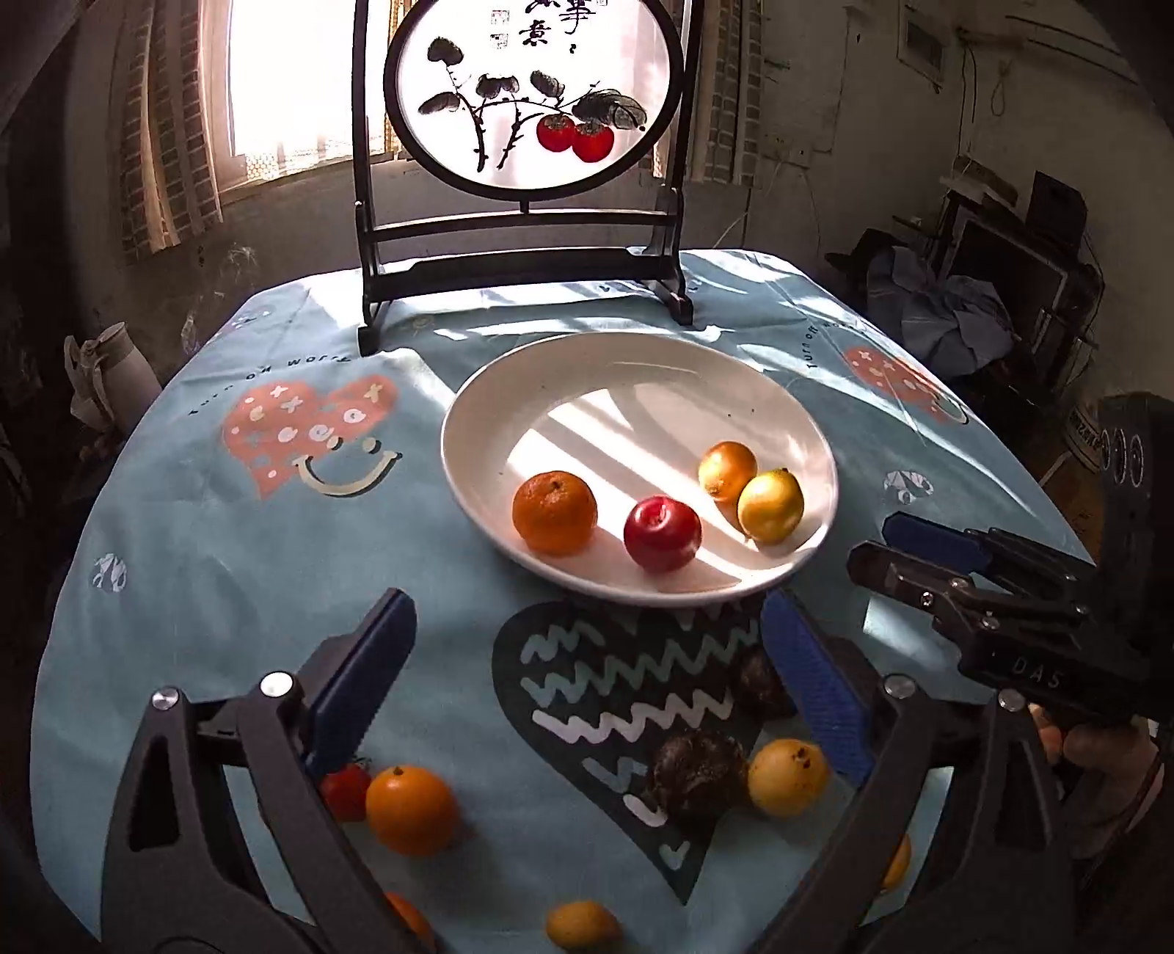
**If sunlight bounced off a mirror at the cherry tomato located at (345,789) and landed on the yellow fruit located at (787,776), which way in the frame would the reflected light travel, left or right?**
right

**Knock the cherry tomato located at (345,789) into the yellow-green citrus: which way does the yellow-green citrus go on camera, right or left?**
right

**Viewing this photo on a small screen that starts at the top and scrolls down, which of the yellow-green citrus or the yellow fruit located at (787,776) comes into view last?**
the yellow fruit

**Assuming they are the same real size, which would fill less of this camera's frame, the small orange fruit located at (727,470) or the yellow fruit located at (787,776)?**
the small orange fruit

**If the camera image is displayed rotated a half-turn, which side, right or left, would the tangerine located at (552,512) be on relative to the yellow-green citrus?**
right

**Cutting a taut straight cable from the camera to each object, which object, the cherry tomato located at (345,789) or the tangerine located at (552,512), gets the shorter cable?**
the cherry tomato

